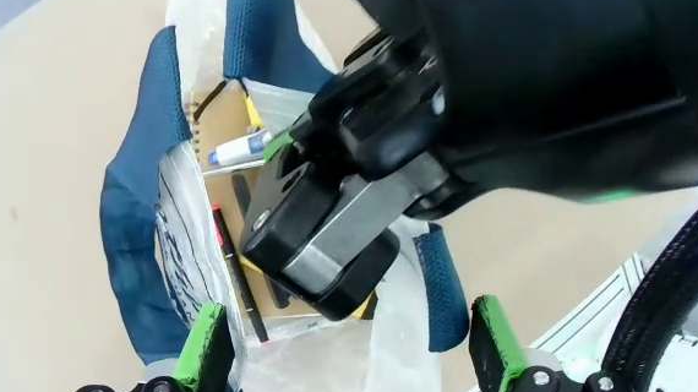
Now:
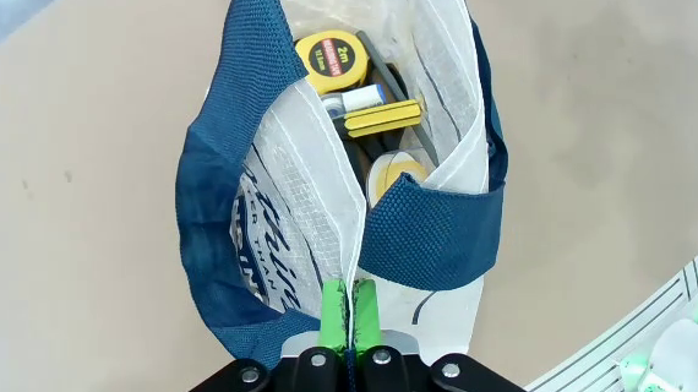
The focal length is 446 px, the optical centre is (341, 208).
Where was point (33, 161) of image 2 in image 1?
out of view
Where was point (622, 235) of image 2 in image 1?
[557, 241]
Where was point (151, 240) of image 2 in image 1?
[100, 274]
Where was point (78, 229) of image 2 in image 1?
[29, 266]
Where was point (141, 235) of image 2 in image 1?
[90, 269]
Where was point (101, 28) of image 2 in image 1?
[40, 62]
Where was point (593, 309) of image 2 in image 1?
[533, 312]
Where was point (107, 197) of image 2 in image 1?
[54, 233]
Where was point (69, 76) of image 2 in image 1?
[11, 112]
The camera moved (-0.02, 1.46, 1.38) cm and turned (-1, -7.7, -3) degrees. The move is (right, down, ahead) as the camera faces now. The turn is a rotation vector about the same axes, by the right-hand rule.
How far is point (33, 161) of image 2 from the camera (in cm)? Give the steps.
In image 1: out of view, so can't triangulate
Depth by eye: about 38.6 cm
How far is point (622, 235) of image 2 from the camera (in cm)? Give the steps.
In image 1: (557, 241)
Lens distortion: too large to triangulate
Depth by eye: about 41.6 cm
